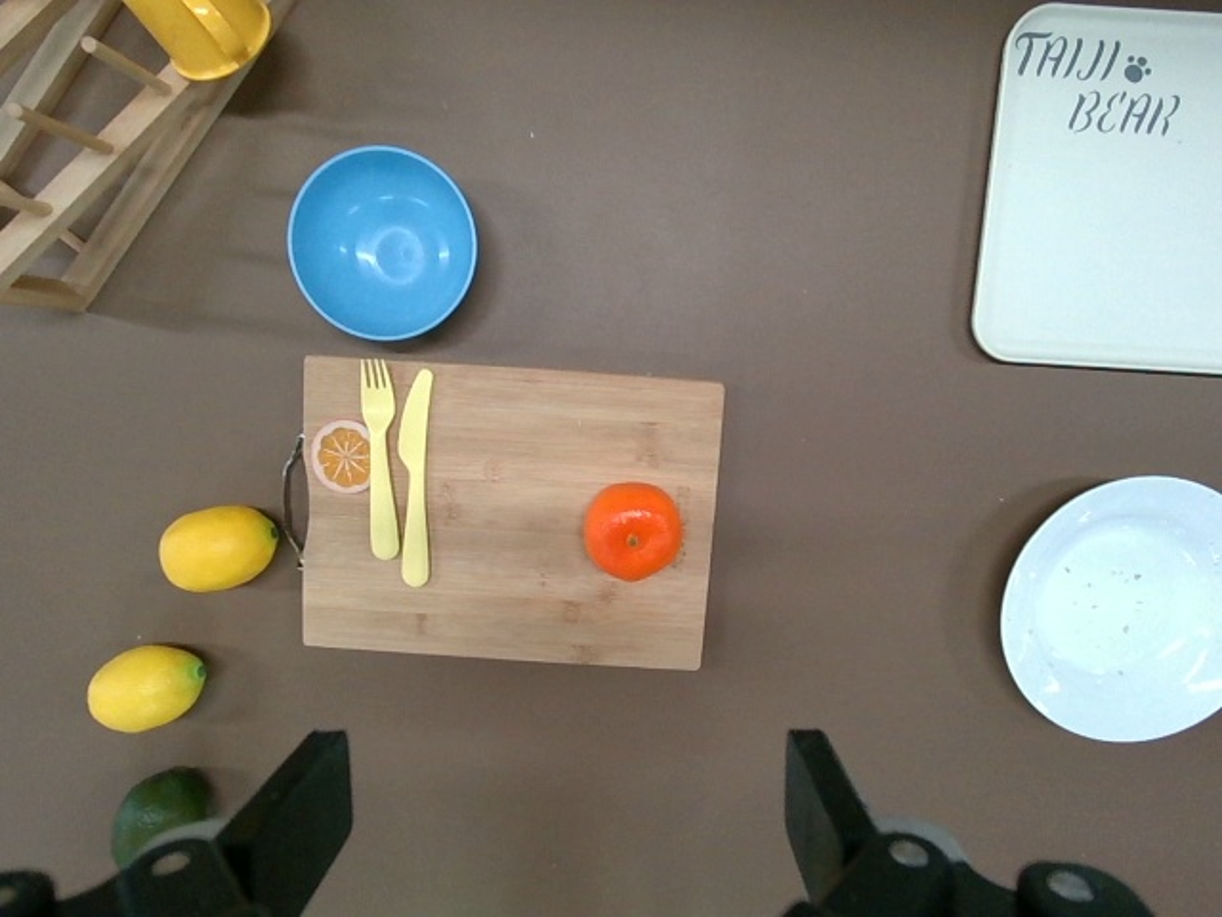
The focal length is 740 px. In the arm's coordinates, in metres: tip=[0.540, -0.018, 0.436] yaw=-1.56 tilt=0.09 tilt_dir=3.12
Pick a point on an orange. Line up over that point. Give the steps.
Orange: at (634, 524)
Going straight down, the gripper lands at: (605, 452)
Gap right in the picture ≈ 0.021 m
Gap up in the picture ≈ -0.044 m
Picture right, in the arm's axes = (cos(yaw), sin(yaw)) = (cos(-1.56), sin(-1.56)) = (0.011, -1.000)
Picture up, in the arm's axes = (-sin(yaw), cos(yaw)) = (1.000, 0.011)
Move = gap right · picture right + gap up · picture up = 0.021 · (0.011, -1.000) + (-0.044) · (1.000, 0.011) = (-0.044, -0.021) m
New position = tip + move = (0.540, -0.018) + (-0.044, -0.021) = (0.496, -0.039) m
Distance to move = √((-0.044)² + (-0.021)²) = 0.049 m
Lined up before the move (within 0.02 m)? 0.049 ≥ 0.02, so no
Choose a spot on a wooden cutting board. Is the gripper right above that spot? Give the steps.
Wooden cutting board: at (524, 440)
Going straight down, the gripper lands at: (605, 452)
Gap right in the picture ≈ -0.064 m
Gap up in the picture ≈ 0.011 m
Picture right, in the arm's axes = (cos(yaw), sin(yaw)) = (cos(-1.56), sin(-1.56)) = (0.011, -1.000)
Picture up, in the arm's axes = (-sin(yaw), cos(yaw)) = (1.000, 0.011)
Move = gap right · picture right + gap up · picture up = -0.064 · (0.011, -1.000) + 0.011 · (1.000, 0.011) = (0.010, 0.064) m
New position = tip + move = (0.540, -0.018) + (0.010, 0.064) = (0.550, 0.046) m
Distance to move = √(0.010² + 0.064²) = 0.065 m
Lined up (within 0.02 m)? 0.065 ≥ 0.02, so no
